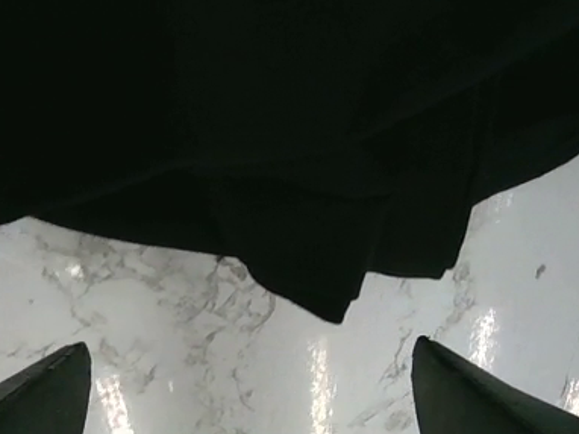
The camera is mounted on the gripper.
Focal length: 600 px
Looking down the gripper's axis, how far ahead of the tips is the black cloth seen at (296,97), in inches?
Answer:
0.7
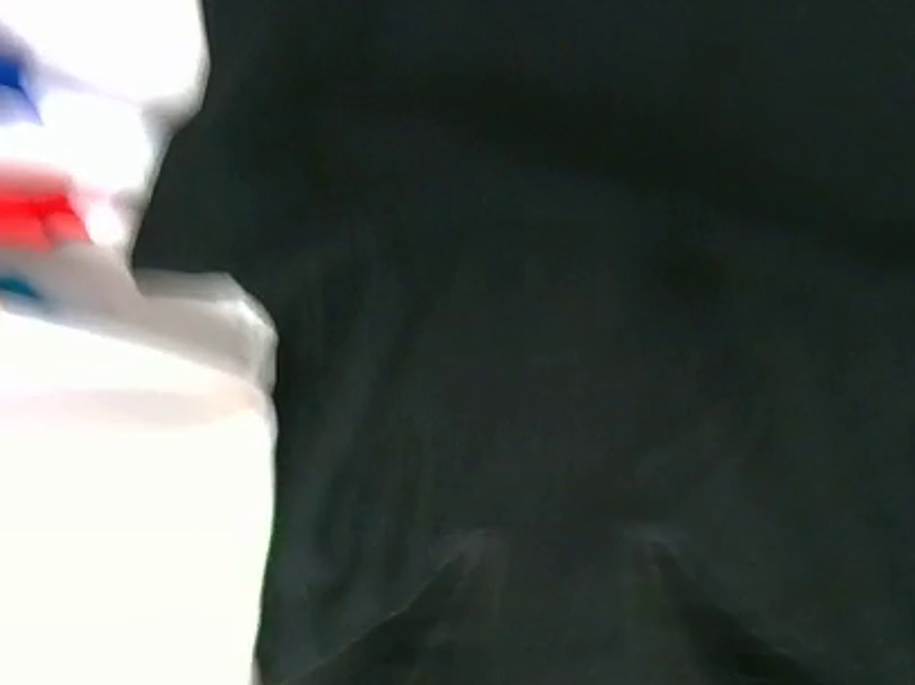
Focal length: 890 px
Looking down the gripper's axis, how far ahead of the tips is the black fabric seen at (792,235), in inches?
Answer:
2.8
